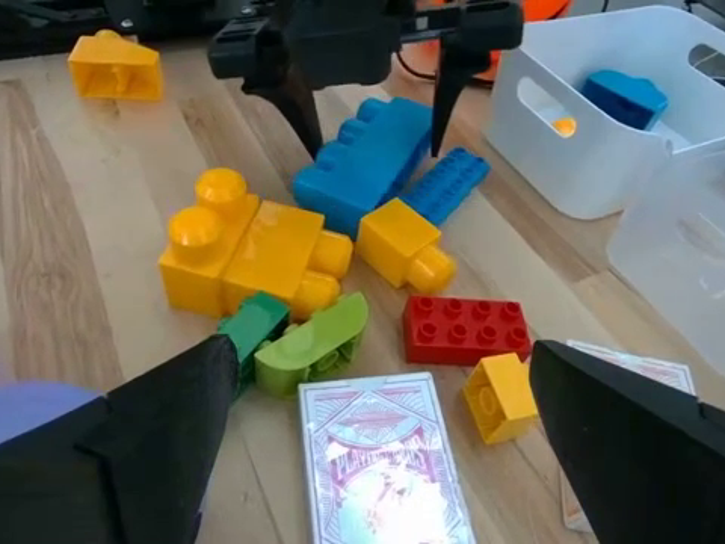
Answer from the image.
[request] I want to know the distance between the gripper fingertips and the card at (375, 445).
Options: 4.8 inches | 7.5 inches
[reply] 4.8 inches
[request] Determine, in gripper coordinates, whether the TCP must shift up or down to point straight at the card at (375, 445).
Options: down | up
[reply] down
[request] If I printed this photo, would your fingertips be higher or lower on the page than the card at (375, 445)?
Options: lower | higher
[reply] higher
